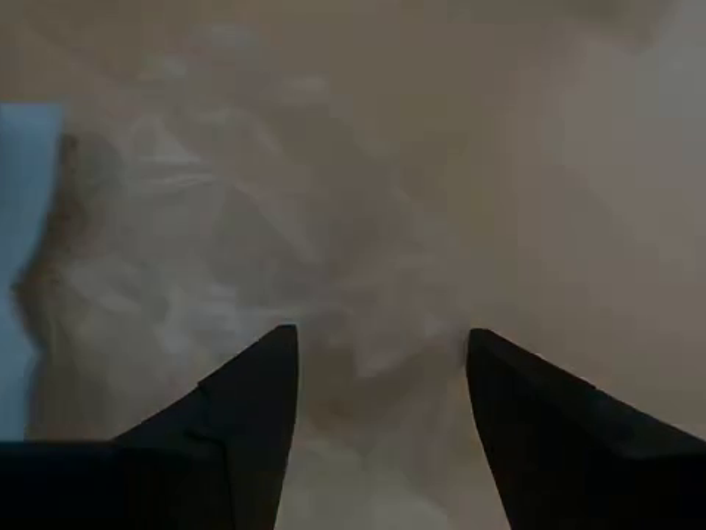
The z-distance from the camera to pixel (487, 190) is 126 mm.
In this photo, of pixel (316, 284) and pixel (243, 482), the more distant one is pixel (316, 284).
Measured point to point, pixel (487, 190) and pixel (219, 357) are 81 mm apart.
